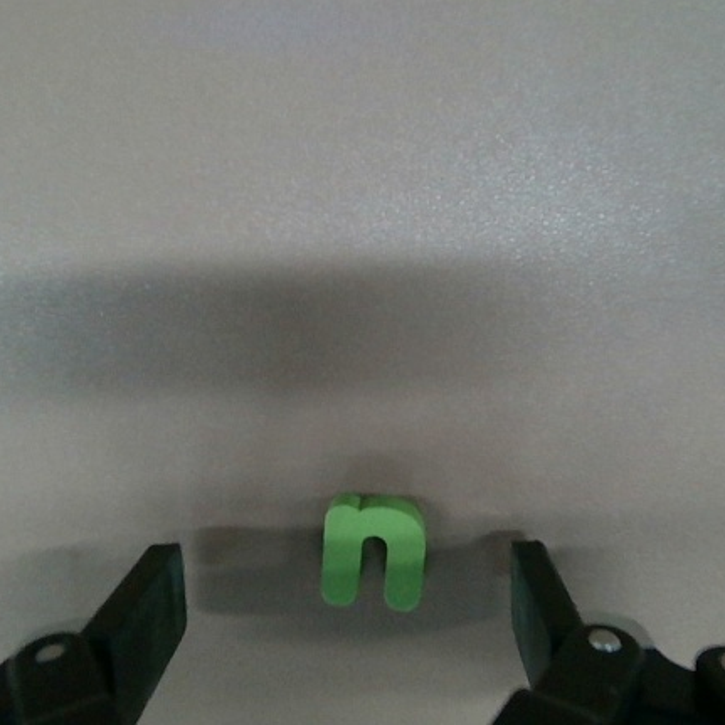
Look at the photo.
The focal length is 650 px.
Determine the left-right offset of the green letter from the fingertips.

Right 3 millimetres.

